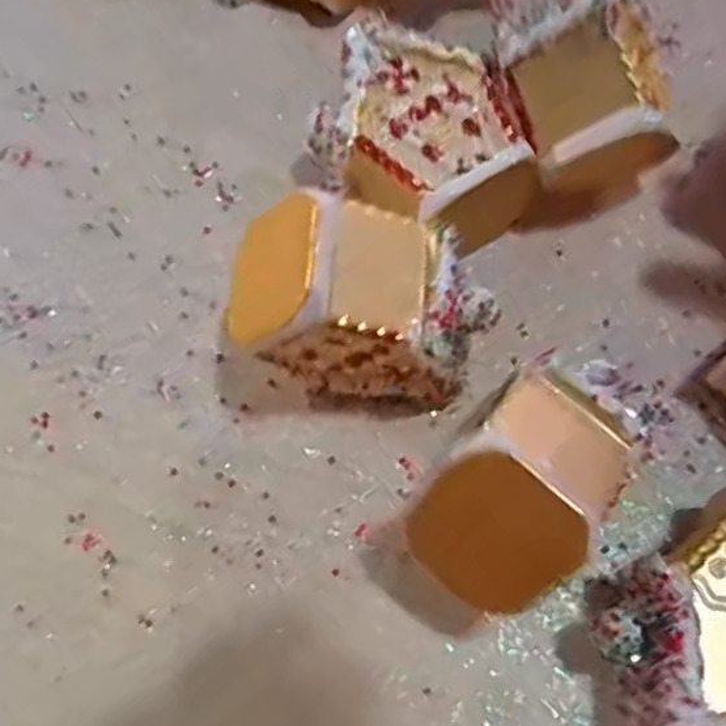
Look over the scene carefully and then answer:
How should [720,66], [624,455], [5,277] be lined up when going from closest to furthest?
1. [624,455]
2. [5,277]
3. [720,66]

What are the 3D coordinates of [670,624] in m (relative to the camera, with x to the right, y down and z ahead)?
(0.086, 0.073, 0.212)

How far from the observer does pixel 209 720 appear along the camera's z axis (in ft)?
0.802

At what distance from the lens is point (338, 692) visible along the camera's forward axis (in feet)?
0.815

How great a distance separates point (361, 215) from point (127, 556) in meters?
0.139

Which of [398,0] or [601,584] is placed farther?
[398,0]

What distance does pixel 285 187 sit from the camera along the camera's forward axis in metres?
0.325

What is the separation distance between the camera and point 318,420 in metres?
0.287

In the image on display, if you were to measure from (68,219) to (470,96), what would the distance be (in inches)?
6.37

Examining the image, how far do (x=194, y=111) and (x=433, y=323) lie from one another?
0.166m

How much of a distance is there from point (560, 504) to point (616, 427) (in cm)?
4.0

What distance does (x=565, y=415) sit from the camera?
0.227 m

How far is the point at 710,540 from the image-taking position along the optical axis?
0.737 feet

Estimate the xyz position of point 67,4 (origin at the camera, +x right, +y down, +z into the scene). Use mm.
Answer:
(-129, -154, 367)

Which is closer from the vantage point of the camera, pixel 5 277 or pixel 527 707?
pixel 527 707

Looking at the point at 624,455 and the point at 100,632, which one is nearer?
the point at 624,455

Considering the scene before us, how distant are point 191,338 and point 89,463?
0.194 feet

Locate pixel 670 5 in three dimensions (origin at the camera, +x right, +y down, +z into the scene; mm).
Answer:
(137, -157, 370)

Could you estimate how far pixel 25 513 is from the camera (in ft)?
0.897

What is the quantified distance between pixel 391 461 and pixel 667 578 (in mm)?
102

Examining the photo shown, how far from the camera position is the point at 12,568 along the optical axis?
26.6 centimetres

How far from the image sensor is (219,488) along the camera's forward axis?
276 mm

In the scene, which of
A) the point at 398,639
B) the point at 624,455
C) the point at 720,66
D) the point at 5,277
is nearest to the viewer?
the point at 624,455
